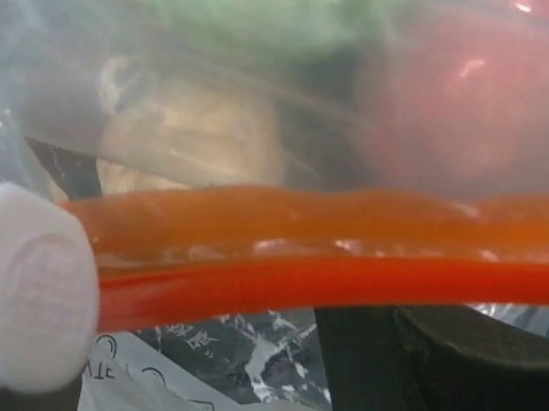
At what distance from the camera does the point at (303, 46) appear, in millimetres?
183 mm, roughly.
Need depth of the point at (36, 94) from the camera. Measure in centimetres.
Depth: 17 cm.
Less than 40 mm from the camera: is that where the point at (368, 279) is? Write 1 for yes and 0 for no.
0
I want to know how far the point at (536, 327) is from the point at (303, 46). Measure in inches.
approx 5 in
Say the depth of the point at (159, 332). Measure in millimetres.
Roughly 187 mm.
